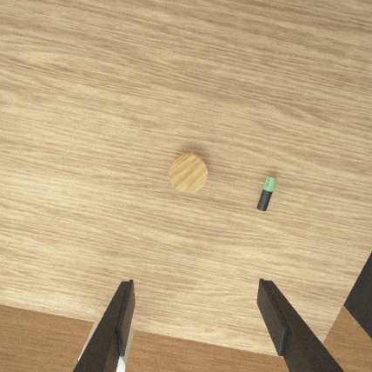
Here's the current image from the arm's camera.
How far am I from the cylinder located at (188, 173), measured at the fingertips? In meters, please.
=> Approximately 0.223 m.
